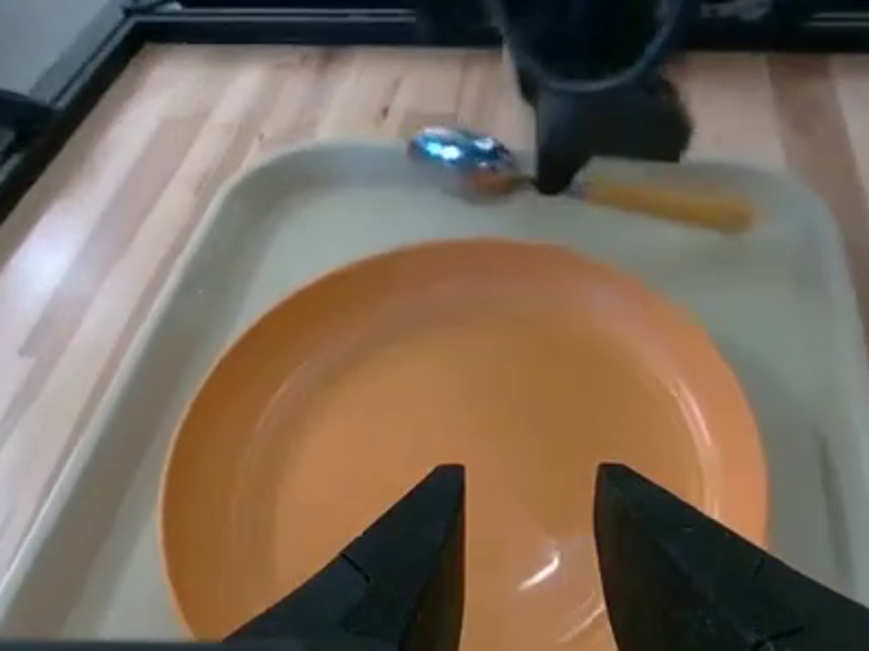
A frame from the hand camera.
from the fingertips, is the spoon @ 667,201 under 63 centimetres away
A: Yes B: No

A

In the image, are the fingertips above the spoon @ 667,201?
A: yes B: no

B

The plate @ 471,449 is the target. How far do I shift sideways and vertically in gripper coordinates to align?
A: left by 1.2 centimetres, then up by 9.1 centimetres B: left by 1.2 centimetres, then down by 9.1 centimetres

B

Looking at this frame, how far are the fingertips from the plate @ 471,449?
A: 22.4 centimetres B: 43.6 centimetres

A

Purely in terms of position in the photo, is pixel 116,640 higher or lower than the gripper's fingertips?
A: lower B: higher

A

